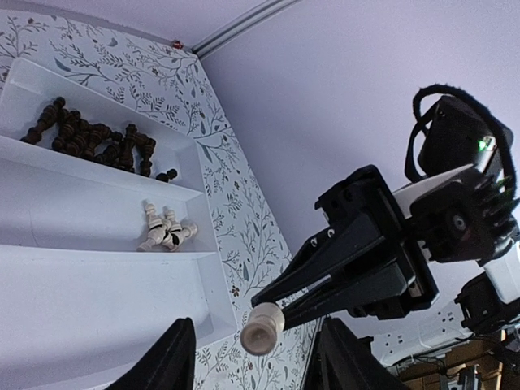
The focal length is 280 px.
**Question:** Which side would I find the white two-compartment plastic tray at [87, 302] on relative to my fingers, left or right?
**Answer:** I'm going with left.

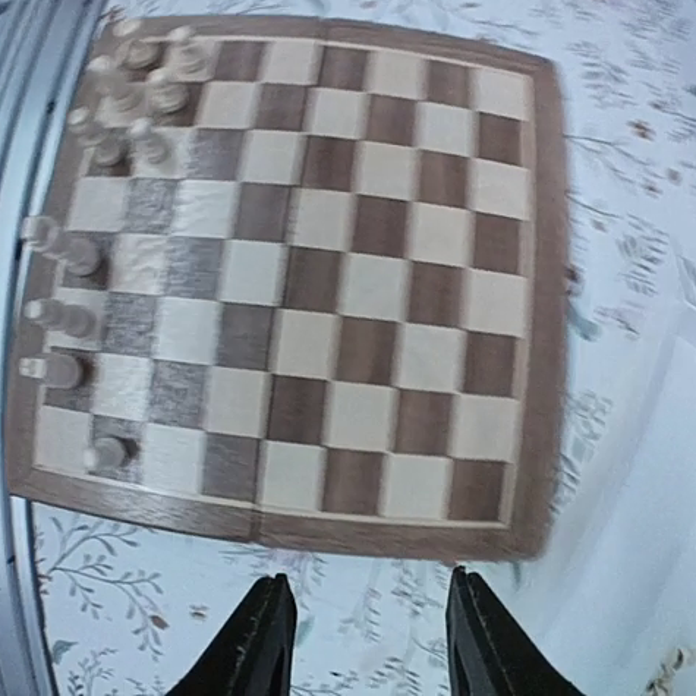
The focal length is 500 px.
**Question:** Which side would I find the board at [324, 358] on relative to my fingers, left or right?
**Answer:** I'm going with left.

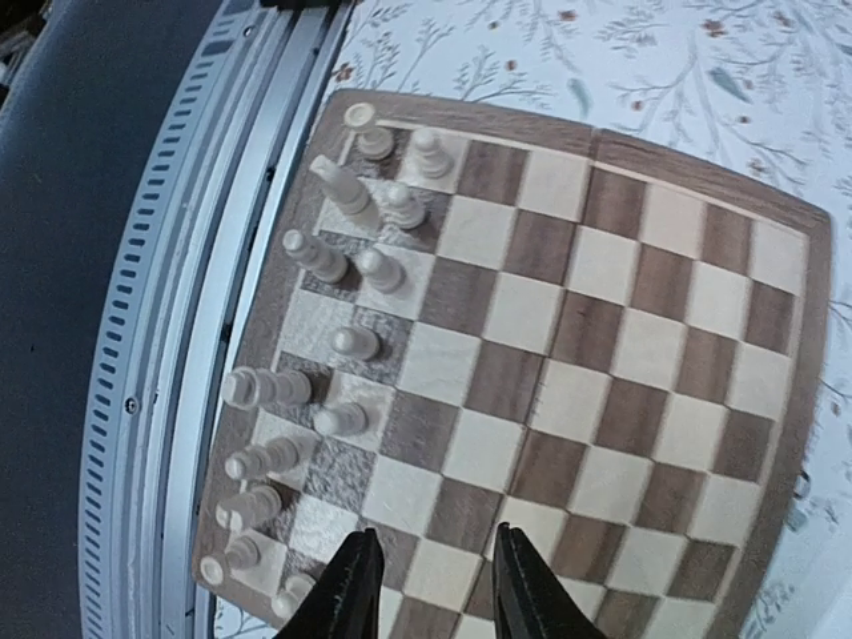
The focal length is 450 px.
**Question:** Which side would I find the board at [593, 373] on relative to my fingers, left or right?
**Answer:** I'm going with right.

